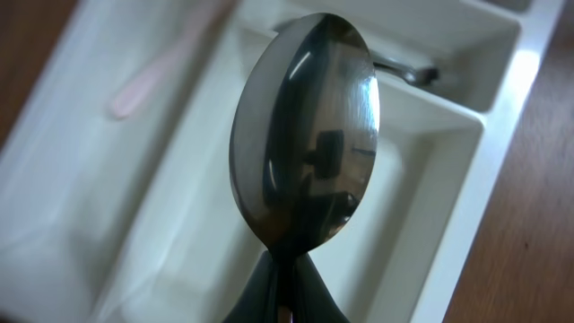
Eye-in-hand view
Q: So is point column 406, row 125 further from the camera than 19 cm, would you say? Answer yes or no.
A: Yes.
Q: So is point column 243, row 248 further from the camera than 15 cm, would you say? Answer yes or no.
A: Yes.
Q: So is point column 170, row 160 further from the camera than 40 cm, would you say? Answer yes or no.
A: No.
